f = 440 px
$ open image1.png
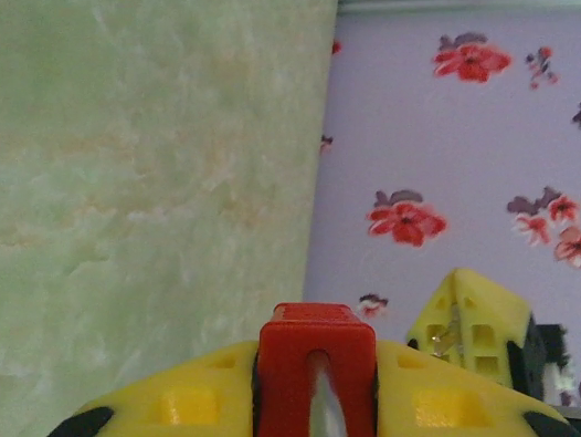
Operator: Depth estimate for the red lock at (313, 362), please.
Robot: 7.6 cm.
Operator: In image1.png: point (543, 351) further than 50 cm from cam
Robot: No.
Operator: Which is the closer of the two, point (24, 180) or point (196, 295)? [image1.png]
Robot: Point (24, 180).
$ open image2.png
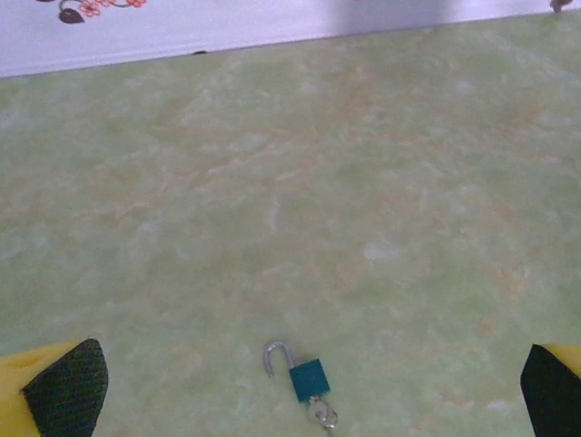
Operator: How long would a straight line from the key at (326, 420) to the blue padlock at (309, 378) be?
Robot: 3.1 cm.
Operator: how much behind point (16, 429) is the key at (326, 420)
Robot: 24.4 cm.
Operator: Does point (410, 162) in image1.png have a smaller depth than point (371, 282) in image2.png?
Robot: No.
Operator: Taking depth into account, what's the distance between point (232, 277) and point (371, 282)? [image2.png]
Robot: 11.9 cm.
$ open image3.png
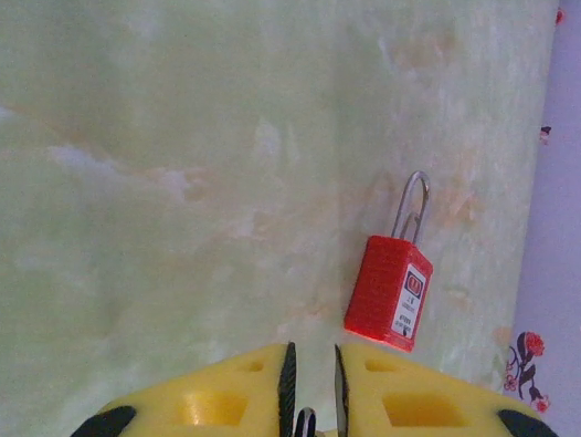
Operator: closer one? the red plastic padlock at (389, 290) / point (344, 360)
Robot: Point (344, 360).
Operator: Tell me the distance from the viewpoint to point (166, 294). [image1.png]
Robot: 30.1 cm.
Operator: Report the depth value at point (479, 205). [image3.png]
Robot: 35.2 cm.
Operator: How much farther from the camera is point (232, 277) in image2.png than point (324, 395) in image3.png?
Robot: 19.1 cm.
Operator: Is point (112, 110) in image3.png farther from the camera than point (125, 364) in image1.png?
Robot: No.
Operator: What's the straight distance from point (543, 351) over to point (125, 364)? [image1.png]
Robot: 23.1 cm.
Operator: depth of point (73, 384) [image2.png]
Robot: 8.6 cm.
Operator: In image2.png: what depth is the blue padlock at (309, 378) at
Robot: 32.3 cm.
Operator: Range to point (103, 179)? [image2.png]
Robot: 43.8 cm.
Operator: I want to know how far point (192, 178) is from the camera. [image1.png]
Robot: 32.1 cm.
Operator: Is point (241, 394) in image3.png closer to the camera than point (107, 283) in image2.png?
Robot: Yes.
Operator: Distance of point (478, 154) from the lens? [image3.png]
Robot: 33.2 cm.
